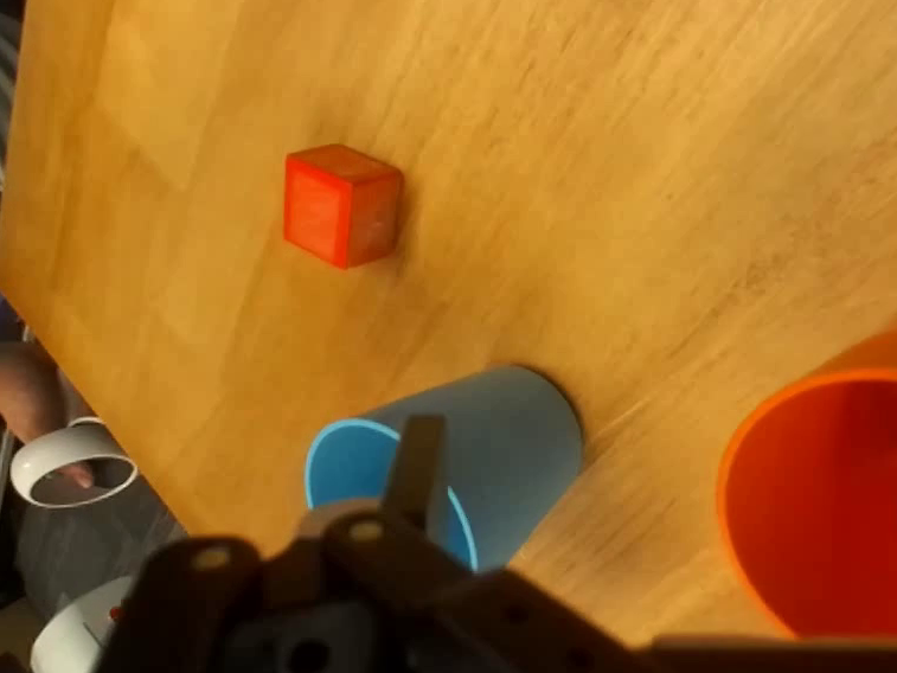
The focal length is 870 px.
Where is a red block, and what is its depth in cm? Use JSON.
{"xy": [344, 187], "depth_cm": 32.5}
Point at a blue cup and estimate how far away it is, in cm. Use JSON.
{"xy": [512, 454], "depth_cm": 29.2}
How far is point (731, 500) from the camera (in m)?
0.203
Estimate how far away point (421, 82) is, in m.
0.322
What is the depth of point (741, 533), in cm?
20.5
